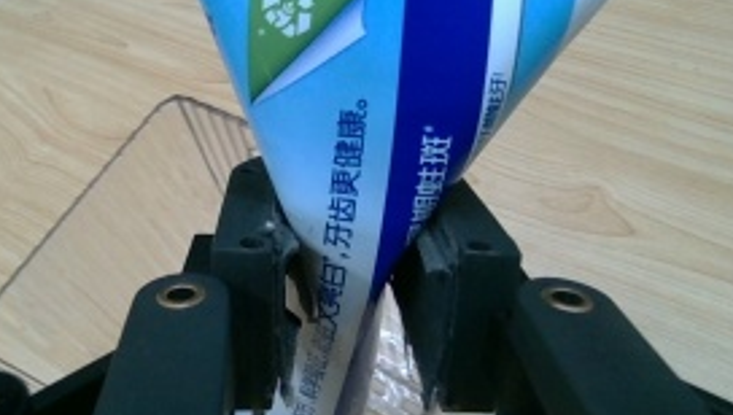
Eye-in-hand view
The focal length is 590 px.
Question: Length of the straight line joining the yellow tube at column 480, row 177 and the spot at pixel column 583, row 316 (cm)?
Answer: I don't see any yellow tube in this image.

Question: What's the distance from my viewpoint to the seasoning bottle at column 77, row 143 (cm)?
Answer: I'd need a view that shows the seasoning bottle, and this one doesn't.

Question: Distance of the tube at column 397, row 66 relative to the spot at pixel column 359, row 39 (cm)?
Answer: ~0.6 cm

